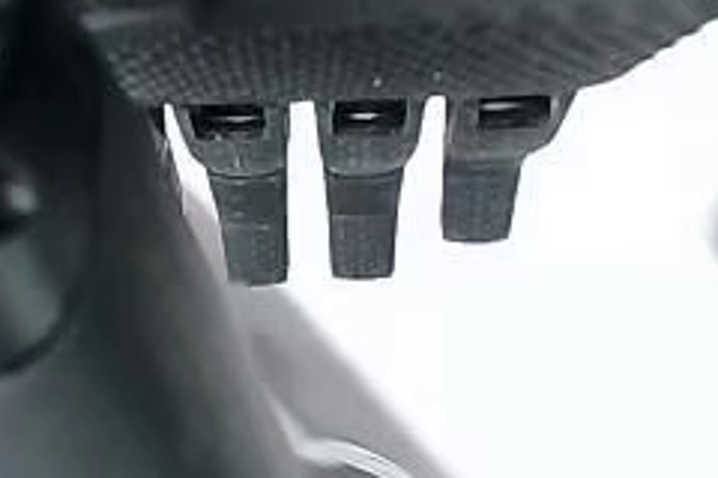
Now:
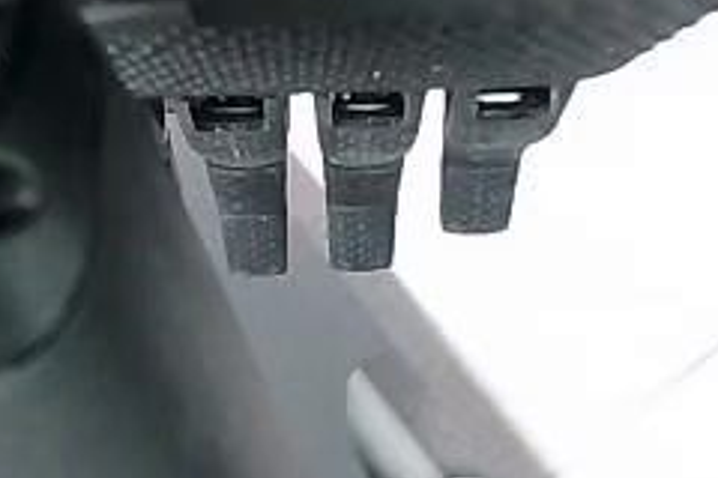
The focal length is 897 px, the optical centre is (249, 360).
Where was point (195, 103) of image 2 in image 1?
on the gripper
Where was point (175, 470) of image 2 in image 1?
on the gripper
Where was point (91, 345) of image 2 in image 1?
on the gripper
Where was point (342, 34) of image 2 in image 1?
on the gripper
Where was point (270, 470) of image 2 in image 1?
on the gripper
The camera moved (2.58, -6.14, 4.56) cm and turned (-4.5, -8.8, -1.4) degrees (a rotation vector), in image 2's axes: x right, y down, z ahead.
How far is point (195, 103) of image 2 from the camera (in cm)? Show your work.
In image 1: it moves with the camera, so can't triangulate
Estimated depth ≈ 10.8 cm
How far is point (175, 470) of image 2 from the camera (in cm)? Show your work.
In image 1: it moves with the camera, so can't triangulate
Estimated depth ≈ 7.3 cm
